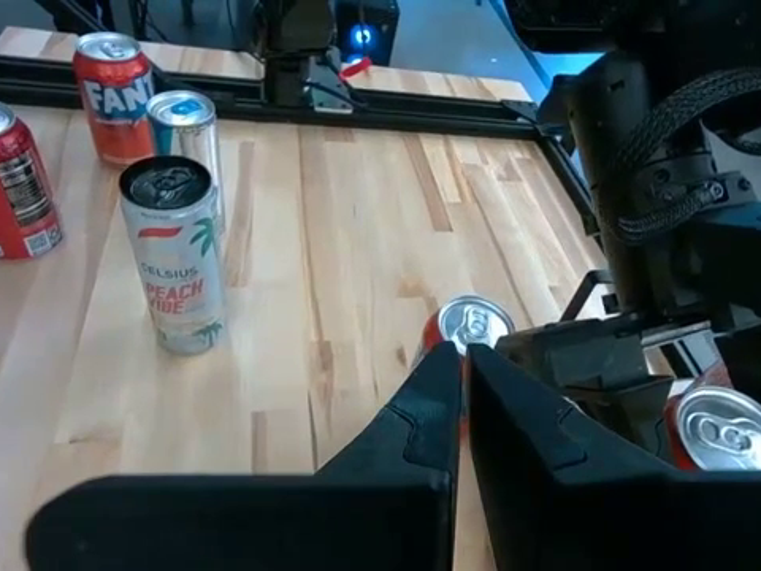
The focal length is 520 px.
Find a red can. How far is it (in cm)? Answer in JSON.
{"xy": [111, 62], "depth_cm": 47.4}
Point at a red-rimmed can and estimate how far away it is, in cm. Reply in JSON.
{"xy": [728, 435], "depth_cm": 23.1}
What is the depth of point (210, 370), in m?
0.413
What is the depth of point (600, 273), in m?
0.317
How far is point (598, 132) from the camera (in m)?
0.236
